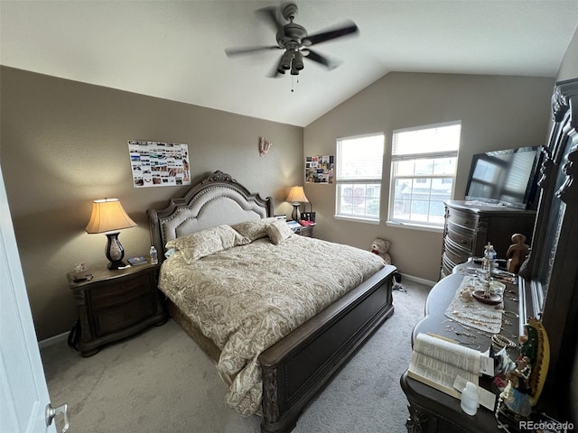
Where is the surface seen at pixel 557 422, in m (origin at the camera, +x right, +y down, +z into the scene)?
(0.84, 0.64, 0.75)

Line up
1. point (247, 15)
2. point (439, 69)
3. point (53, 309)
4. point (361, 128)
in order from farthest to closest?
point (361, 128)
point (439, 69)
point (53, 309)
point (247, 15)

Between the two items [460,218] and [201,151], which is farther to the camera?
[201,151]

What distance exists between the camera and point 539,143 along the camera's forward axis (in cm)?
256

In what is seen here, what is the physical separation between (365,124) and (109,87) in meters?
3.41

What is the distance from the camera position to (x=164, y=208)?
10.1 ft

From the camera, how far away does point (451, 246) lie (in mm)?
2730

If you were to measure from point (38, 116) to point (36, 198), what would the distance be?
2.46 feet

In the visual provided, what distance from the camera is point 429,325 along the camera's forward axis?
122 centimetres

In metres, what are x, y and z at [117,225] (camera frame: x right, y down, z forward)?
(-1.72, 0.09, 2.43)

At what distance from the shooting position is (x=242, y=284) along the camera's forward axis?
2.01 m

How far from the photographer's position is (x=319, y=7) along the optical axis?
1992mm

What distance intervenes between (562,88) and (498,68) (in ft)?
7.68

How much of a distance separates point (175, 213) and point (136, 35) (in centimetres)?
182

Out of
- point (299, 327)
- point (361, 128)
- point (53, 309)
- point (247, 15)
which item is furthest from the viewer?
point (361, 128)

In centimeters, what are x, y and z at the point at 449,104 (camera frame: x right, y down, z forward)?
(205, -144, 308)

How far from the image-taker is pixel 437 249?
11.2ft

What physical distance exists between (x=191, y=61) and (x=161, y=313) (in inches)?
108

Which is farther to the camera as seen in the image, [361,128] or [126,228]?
[361,128]

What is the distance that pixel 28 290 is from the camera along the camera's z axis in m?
2.30

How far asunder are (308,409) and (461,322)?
1228 millimetres

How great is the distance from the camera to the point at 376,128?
3785 millimetres
